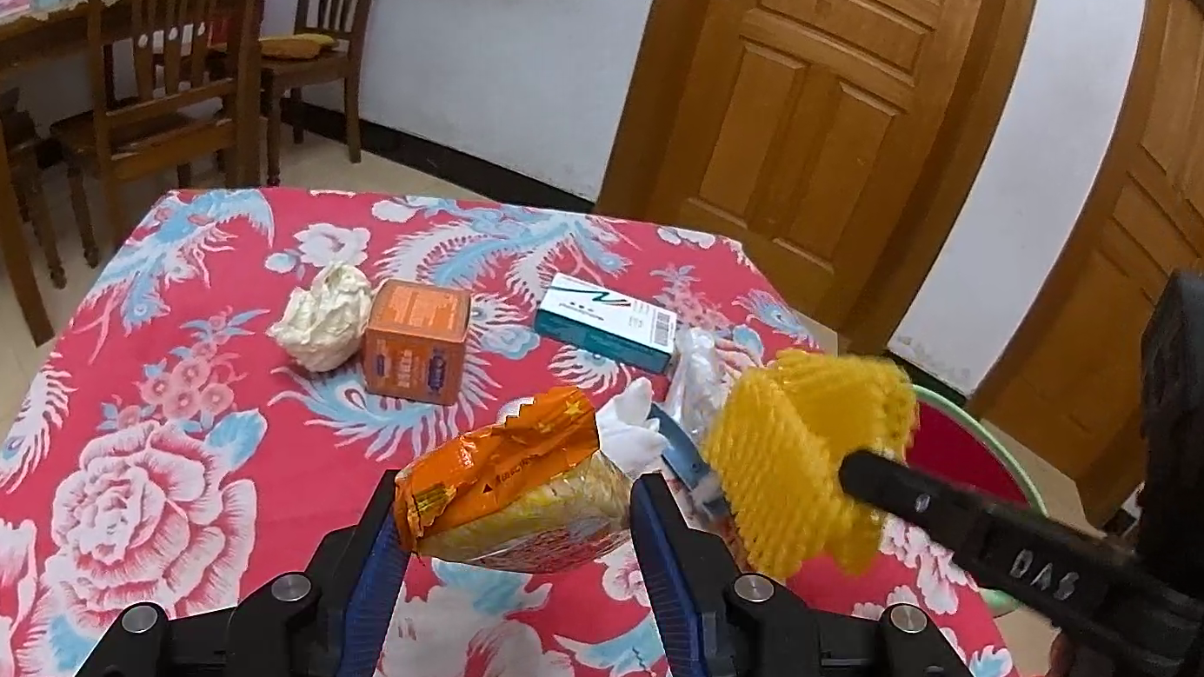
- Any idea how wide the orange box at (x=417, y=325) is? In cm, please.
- 4.9cm
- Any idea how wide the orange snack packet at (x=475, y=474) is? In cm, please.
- 1.6cm
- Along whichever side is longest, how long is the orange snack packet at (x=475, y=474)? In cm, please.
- 4.5cm
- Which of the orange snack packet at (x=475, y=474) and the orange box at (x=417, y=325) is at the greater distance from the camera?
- the orange box
